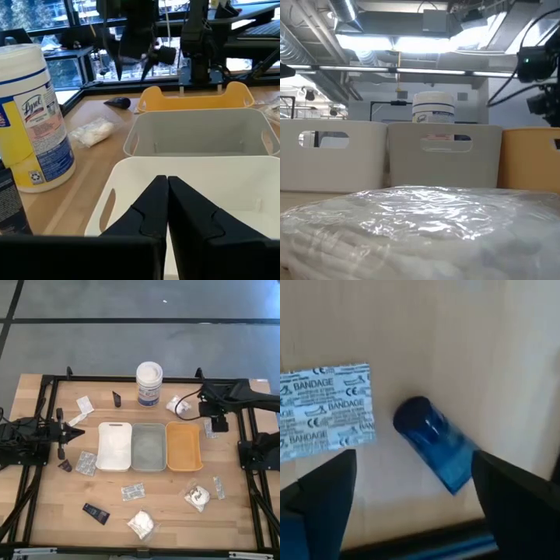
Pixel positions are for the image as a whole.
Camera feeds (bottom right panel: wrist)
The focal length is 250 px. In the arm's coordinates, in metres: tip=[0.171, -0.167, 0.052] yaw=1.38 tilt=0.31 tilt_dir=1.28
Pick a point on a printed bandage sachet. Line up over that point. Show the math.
Printed bandage sachet: pixel (293, 414)
Where the gripper would land: (377, 409)
Error right in the image ≈ -0.053 m
Error up in the image ≈ 0.003 m
Image right, in the arm's axes = (cos(yaw), sin(yaw)) = (cos(1.38), sin(1.38)) = (0.190, 0.982)
Image up, in the arm's axes = (-sin(yaw), cos(yaw)) = (-0.982, 0.190)
Move = error right × image right + error up × image up = -0.053 × (0.190, 0.982) + 0.003 × (-0.982, 0.190) = (-0.013, -0.051) m
Goal = tip + move = (0.171, -0.167) + (-0.013, -0.051) = (0.158, -0.218) m
Length of the move = √((-0.013)² + (-0.051)²) = 0.053 m
Lined up before moving (within 0.02 m)? 0.053 ≥ 0.02, so no
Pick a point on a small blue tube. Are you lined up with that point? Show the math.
Small blue tube: pixel (435, 443)
Where the gripper would land: (377, 409)
Error right in the image ≈ 0.036 m
Error up in the image ≈ -0.023 m
Image right, in the arm's axes = (cos(yaw), sin(yaw)) = (cos(1.38), sin(1.38)) = (0.190, 0.982)
Image up, in the arm's axes = (-sin(yaw), cos(yaw)) = (-0.982, 0.190)
Move = error right × image right + error up × image up = 0.036 × (0.190, 0.982) + (-0.023) × (-0.982, 0.190) = (0.029, 0.031) m
Goal = tip + move = (0.171, -0.167) + (0.029, 0.031) = (0.200, -0.136) m
Length of the move = √(0.029² + 0.031²) = 0.042 m
Lined up (within 0.02 m)? 0.042 ≥ 0.02, so no
